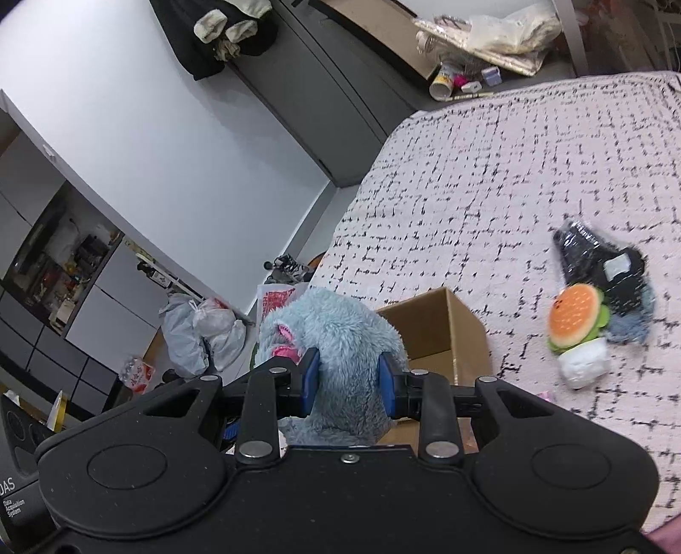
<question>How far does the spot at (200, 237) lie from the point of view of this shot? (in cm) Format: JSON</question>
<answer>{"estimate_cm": 127.1}</answer>
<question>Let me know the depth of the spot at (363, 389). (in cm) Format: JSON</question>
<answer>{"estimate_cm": 12.9}</answer>
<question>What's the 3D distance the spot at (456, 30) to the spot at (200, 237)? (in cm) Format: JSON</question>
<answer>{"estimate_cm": 123.9}</answer>
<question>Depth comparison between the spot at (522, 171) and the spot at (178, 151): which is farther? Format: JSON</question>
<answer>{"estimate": "spot at (178, 151)"}</answer>
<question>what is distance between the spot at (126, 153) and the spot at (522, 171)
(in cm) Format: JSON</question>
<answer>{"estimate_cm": 135.9}</answer>
